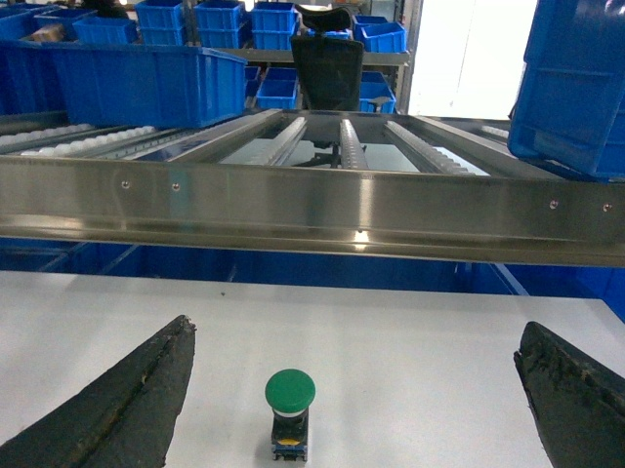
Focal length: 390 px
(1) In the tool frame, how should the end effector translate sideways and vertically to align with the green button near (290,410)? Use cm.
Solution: left: 3.2 cm and down: 17.5 cm
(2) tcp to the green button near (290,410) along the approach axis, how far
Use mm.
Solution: 104 mm
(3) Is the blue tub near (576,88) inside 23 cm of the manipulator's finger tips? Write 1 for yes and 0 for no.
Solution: 0
